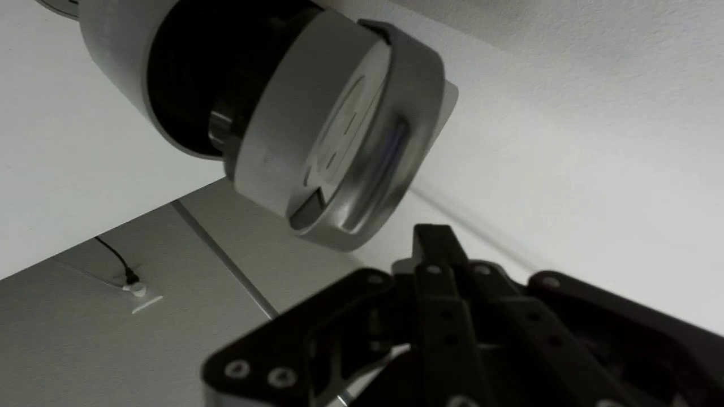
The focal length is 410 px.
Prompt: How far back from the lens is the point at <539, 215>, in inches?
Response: 24

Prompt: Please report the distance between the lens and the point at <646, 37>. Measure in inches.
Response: 16

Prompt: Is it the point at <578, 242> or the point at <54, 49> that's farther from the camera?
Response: point at <578, 242>

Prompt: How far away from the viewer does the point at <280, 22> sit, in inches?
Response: 8

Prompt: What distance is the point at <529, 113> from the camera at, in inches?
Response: 22

